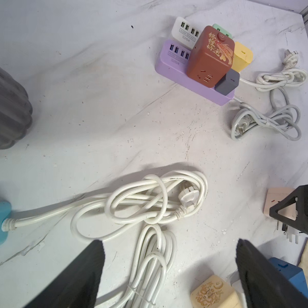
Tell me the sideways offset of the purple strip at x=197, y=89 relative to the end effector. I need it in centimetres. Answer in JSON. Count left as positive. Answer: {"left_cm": -4.6}
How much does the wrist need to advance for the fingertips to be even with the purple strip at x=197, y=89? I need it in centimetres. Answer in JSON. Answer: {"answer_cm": 28.7}
